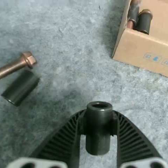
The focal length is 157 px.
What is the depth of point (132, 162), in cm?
7.5
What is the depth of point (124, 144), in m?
0.089
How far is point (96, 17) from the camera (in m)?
0.229
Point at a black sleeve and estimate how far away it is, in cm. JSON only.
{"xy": [97, 127], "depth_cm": 11.2}
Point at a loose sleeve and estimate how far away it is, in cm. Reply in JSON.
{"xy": [20, 87], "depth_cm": 15.3}
